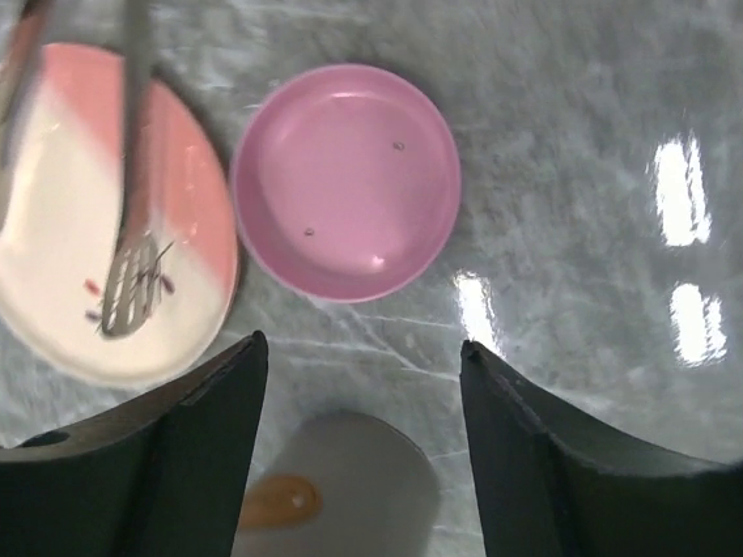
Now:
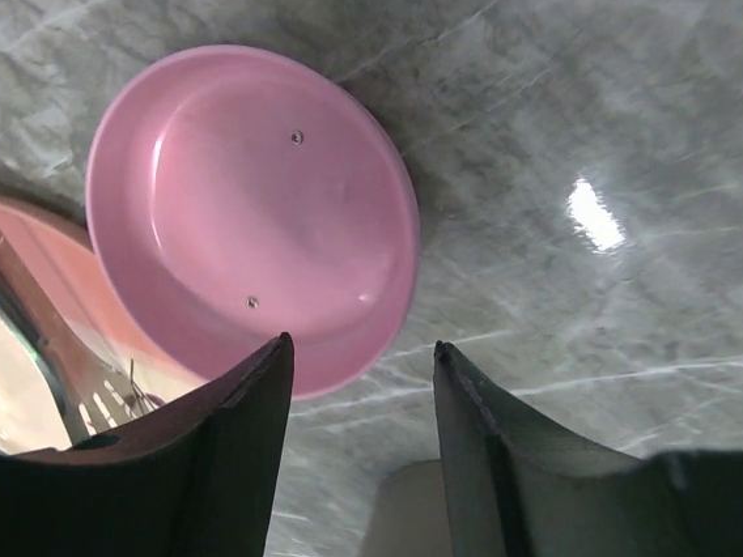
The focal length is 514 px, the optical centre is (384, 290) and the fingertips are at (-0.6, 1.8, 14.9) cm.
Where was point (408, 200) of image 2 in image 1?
[451, 215]
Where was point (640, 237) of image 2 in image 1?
[563, 295]
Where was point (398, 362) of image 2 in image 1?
[375, 324]
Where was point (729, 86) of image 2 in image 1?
[635, 229]
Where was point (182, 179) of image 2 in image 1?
[308, 136]
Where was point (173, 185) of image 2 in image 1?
[300, 136]
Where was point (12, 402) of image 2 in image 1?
[21, 237]
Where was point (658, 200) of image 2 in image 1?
[580, 276]
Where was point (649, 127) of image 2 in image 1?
[591, 232]
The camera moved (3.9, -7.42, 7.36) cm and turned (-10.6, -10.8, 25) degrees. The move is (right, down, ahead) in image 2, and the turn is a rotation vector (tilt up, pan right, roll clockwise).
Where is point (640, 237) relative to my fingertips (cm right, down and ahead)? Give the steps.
In image 1: (563, 295)
Lens distortion: small
Without the rotation = (563, 295) rotated by (10.6, 10.8, -25) degrees = (647, 89)
Parallax in y = 89 - 237 = -148 px
Pixels from centre = 89 - 290 = -201 px
Depth = (focal length · move down - pixels from centre · move ahead) / parallax = (514 · (-7.42) - (-201) · 7.36) / (-148) = (-3813.88 - (-1479.36)) / (-148) = -2334.52 / (-148) = 15.8 cm
Right of the camera = (x - centre x) · depth / focal length = (640 - 384) · 15.8 / 514 = 7.9 cm
Down from the camera = (y - centre y) · depth / focal length = (237 - 290) · 15.8 / 514 = -1.6 cm
Offset = (right, down, depth) - fingertips = (7.9, -1.6, 15.8) - (-0.6, 1.8, 14.9) = (8.5, -3.4, 0.9) cm
If I closed now, would that point be between the fingertips? no
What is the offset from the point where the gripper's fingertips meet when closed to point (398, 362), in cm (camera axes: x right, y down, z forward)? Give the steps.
In image 1: (375, 324)
Lens distortion: small
Without the rotation = (375, 324) rotated by (10.6, 10.8, -25) degrees = (465, 210)
Parallax in y = 210 - 362 = -152 px
Pixels from centre = 210 - 290 = -80 px
Depth = (focal length · move down - pixels from centre · move ahead) / parallax = (514 · (-7.42) - (-80) · 7.36) / (-152) = (-3813.88 - (-588.8)) / (-152) = -3225.08 / (-152) = 21.2 cm
Right of the camera = (x - centre x) · depth / focal length = (398 - 384) · 21.2 / 514 = 0.6 cm
Down from the camera = (y - centre y) · depth / focal length = (362 - 290) · 21.2 / 514 = 3.0 cm
Offset = (right, down, depth) - fingertips = (0.6, 3.0, 21.2) - (-0.6, 1.8, 14.9) = (1.2, 1.2, 6.3) cm
If I closed now, would that point be between the fingertips? no
